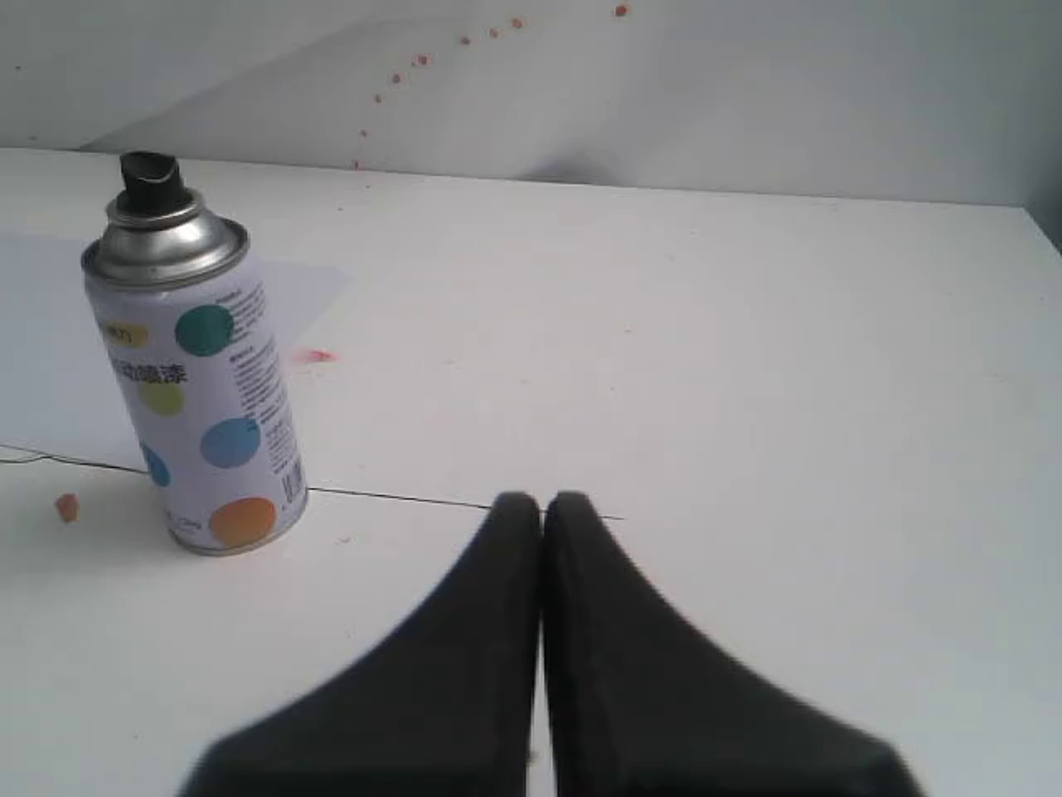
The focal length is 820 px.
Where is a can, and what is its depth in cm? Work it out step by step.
Pixel: (198, 399)
Edge pixels: (128, 154), (265, 544)
Size in pixels = √((265 - 128)² + (544 - 154)²) = 413 px
Physical size ≈ 17.0 cm
Depth = focal length × physical size / size in pixels = 820 × 17.0 / 413 = 33.8 cm
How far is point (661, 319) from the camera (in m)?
0.53
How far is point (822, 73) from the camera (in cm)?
63.1
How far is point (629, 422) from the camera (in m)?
0.44
